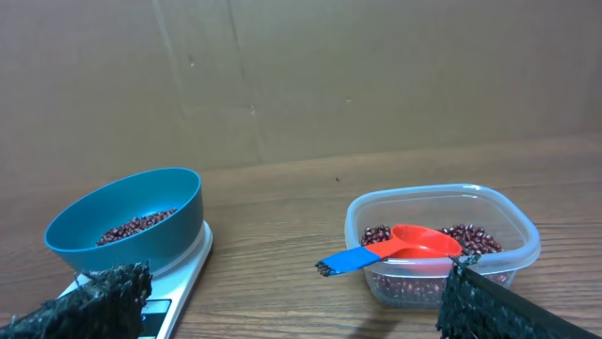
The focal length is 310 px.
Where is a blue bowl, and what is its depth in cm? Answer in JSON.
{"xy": [160, 189], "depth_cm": 42.6}
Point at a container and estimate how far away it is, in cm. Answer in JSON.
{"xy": [406, 281], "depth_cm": 25.7}
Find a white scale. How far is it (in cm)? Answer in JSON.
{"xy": [174, 278], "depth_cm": 34.0}
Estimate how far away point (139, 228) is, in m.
0.381
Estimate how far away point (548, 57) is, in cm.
51.7
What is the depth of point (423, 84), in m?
0.557
